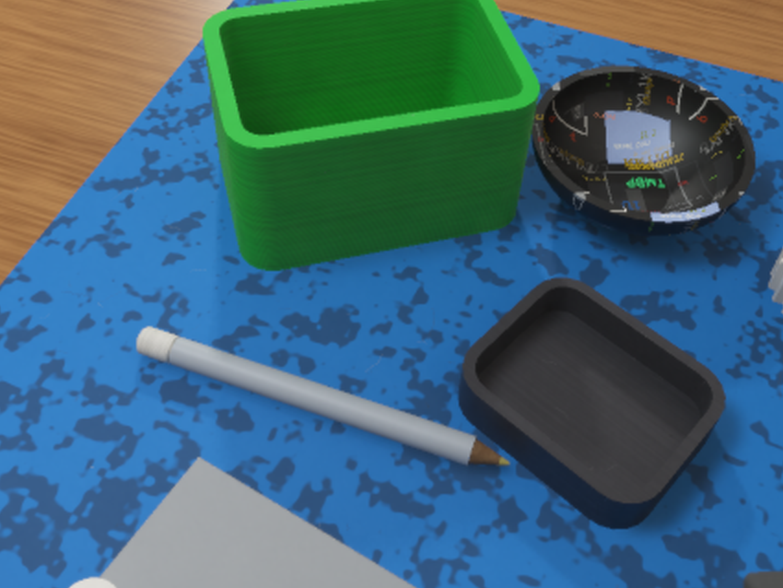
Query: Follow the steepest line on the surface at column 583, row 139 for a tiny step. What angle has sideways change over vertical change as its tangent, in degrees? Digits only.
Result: 53
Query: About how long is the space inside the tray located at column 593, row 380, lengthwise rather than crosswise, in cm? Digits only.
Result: 6.5
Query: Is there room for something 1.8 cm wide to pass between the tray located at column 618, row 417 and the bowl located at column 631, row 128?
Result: yes
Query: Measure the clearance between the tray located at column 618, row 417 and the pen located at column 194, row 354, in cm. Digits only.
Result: 0.4
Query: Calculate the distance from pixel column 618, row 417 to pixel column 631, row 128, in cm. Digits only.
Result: 13.5
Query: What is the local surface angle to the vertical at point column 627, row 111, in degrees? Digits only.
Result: 43
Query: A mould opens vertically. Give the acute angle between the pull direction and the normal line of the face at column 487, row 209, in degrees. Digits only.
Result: 90
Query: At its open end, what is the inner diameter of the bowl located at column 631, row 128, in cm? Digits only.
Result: 7.7
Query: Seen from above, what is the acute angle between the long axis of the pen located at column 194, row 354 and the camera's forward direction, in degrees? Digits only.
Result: 72
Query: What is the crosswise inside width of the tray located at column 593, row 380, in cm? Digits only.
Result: 5.2
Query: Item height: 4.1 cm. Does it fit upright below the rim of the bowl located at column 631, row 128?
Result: no
